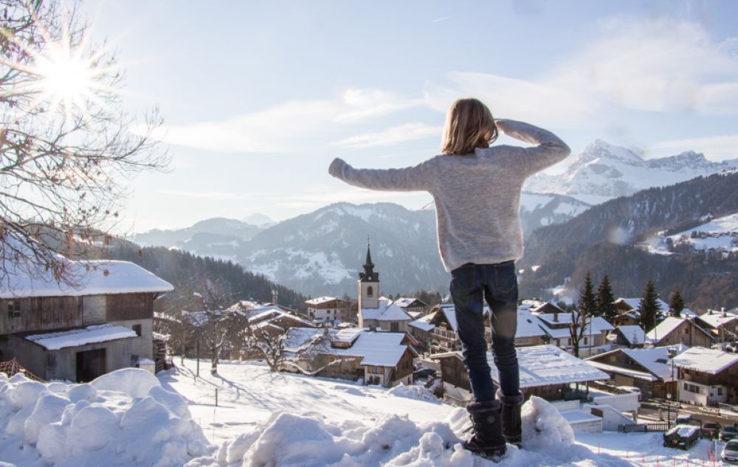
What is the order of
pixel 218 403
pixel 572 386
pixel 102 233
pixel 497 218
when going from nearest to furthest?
pixel 497 218
pixel 102 233
pixel 218 403
pixel 572 386

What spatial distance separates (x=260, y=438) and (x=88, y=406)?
2.53 metres

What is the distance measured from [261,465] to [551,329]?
62.7 meters

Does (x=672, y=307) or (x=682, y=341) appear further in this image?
(x=672, y=307)

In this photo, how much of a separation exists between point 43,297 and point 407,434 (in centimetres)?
2421

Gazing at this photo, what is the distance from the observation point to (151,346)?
27203mm

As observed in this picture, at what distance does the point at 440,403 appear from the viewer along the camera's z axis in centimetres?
3058

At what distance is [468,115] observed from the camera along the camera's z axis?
3650mm

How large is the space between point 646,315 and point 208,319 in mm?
62980

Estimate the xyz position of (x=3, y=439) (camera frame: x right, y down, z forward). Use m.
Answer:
(-3.98, 2.24, 5.18)

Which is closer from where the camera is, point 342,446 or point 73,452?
point 342,446

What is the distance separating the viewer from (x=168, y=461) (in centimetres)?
442

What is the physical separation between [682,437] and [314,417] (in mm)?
20549

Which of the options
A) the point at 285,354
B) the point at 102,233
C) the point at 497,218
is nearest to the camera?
the point at 497,218

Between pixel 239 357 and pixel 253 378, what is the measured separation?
19.5 meters

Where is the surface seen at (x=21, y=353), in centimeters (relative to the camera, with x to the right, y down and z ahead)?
(-1546, 531, 2112)

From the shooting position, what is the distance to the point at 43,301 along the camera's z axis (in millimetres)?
22359

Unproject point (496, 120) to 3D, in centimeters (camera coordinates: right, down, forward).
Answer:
(105, -93, 392)

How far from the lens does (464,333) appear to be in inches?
148

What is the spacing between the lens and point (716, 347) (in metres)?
56.0

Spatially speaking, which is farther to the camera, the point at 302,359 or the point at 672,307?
the point at 672,307

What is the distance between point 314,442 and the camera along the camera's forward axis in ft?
12.1

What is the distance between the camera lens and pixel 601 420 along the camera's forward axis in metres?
23.7
